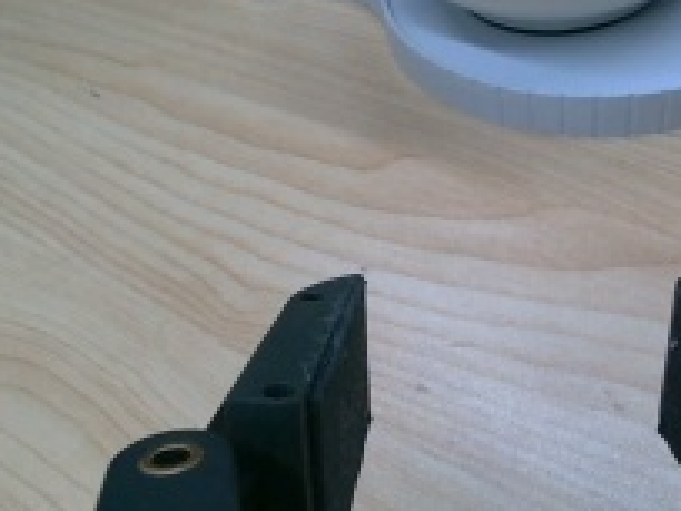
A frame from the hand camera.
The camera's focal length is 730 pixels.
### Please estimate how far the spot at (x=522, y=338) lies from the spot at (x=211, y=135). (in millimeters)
140 millimeters

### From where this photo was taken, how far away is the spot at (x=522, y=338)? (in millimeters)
178 millimeters

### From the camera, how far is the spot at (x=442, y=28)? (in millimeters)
254 millimeters

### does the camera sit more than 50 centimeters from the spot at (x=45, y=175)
No

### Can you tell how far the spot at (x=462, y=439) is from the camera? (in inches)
6.5 inches

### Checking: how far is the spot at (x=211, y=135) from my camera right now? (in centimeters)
26.7 centimeters

